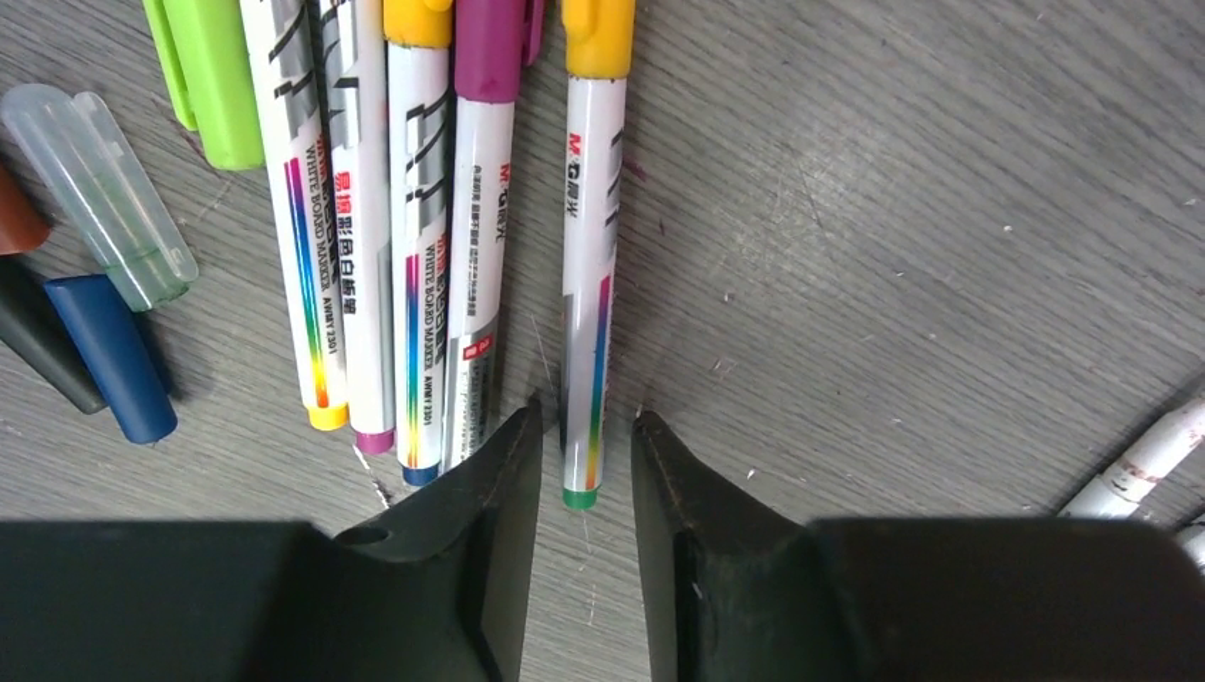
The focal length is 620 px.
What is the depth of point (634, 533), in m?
0.17
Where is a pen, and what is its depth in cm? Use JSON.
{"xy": [282, 63], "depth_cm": 10.2}
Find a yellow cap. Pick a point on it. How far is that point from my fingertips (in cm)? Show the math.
Where the fingertips would meet: at (582, 423), depth ≈ 14.9 cm
Yellow cap: at (604, 39), depth ≈ 9.9 cm
Ahead = object depth - fingertip depth = 9.9 - 14.9 = -5.0 cm
Right of the fingertips ≈ 0.5 cm
Down from the fingertips ≈ -6.8 cm
Straight-line distance = √(ahead² + right² + down²) = √((-5.0)² + 0.5² + (-6.8)²) = 8.5 cm
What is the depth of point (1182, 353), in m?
0.13
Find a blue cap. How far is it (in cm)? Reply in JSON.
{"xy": [94, 311], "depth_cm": 12.6}
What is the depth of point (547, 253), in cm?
12.8
